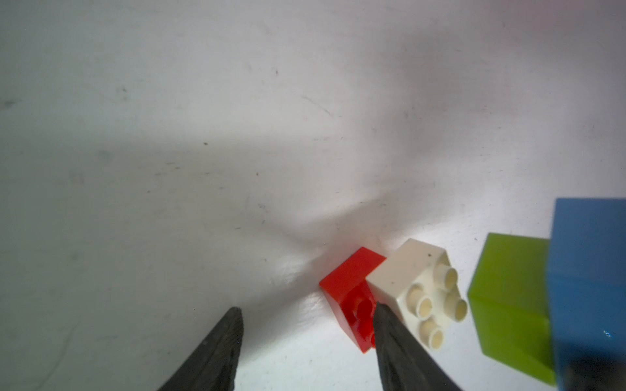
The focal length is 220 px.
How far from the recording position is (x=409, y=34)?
10.8 cm

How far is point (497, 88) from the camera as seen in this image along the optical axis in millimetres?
137

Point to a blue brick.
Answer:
(589, 287)

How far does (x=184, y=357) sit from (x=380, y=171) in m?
0.11

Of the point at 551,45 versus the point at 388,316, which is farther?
the point at 551,45

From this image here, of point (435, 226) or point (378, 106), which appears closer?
point (378, 106)

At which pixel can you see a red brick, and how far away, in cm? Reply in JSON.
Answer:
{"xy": [352, 287], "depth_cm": 9.1}

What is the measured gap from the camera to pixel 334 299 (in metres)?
0.09

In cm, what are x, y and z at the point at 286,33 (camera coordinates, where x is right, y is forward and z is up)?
(-0.9, 8.6, 5.9)

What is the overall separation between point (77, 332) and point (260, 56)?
0.11 metres

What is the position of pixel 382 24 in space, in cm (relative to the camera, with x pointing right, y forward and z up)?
(3.4, 10.2, 7.3)

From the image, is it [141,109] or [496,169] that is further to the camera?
[496,169]

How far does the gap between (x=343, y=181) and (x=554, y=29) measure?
195mm

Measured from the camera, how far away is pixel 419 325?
0.08 metres

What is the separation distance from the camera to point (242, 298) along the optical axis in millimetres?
88

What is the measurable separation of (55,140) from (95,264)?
37mm

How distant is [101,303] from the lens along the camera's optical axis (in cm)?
7.1

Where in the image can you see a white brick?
(412, 280)

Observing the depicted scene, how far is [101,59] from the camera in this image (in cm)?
6.6

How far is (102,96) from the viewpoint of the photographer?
6.7 centimetres
